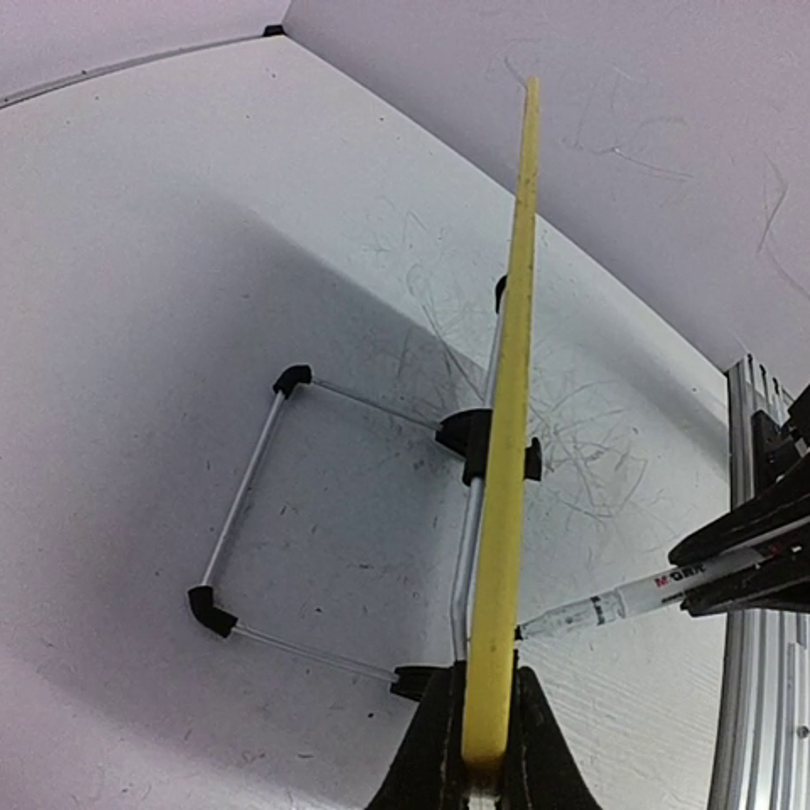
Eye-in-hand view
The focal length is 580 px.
Q1. Which way would a fan aimed from the yellow strip seen at (490, 675) at the white marker seen at (640, 598) push the air, left or right as seen by the camera?
A1. right

Q2. If the camera moved only as far as the yellow strip seen at (490, 675) is away, would it still fall short of the white marker seen at (640, 598)?
A2. yes

Q3. If the image were flipped so that left becomes right, which side of the white marker seen at (640, 598) would the yellow strip seen at (490, 675) be on, right or left?
A3. right

